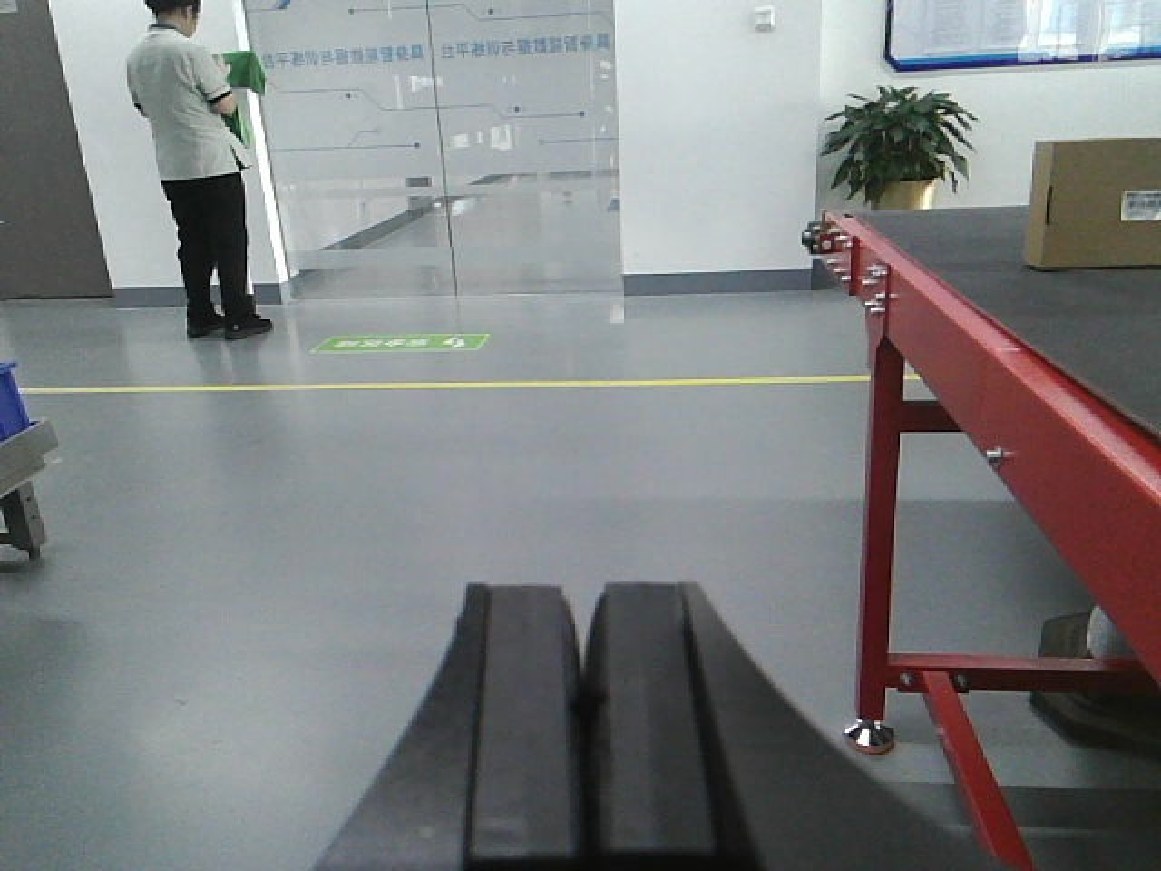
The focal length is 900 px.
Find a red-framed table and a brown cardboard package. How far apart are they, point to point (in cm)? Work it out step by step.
Red-framed table: at (946, 338), depth ≈ 96.2 cm
Brown cardboard package: at (1096, 200), depth ≈ 110.8 cm
Gap in the image plane ≈ 30.1 cm
Depth gap = 110.8 - 96.2 = 14.6 cm
Straight-line distance = √(gap in the image plane² + depth gap²) = √(30.1² + 14.6²) = 33.5 cm
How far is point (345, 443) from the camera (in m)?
2.765
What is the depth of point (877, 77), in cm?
426.6
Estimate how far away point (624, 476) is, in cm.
241.3
